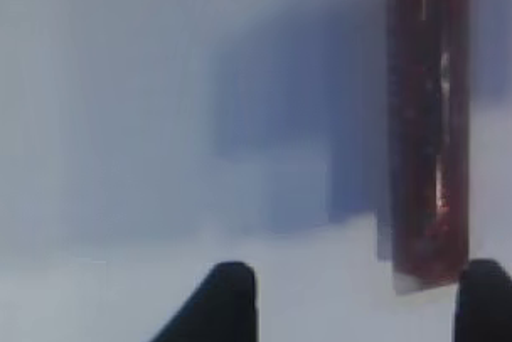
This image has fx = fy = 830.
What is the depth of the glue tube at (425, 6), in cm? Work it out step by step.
Real span: about 1.4 cm
Edges: (386, 6), (469, 6)
Span in the image = 469 - 386 = 83 px
Depth = focal length * real span / span in the image = 830 * 1.4 / 83 = 14.0 cm
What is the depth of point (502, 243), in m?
0.157
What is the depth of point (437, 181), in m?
0.142
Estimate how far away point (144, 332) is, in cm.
15.1
